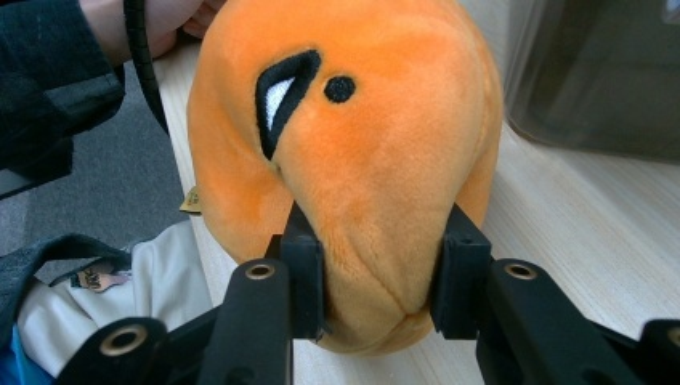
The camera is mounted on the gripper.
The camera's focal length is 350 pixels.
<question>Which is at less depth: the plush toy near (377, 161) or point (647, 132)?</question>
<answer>the plush toy near (377, 161)</answer>
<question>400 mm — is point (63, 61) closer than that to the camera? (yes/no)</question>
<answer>yes</answer>
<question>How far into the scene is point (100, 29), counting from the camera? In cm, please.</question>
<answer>21.8 cm</answer>
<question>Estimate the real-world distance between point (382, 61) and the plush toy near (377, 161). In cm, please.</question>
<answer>2.0 cm</answer>
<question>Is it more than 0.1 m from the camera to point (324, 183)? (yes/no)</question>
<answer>no</answer>
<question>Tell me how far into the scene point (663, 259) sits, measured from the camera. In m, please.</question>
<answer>0.154 m</answer>
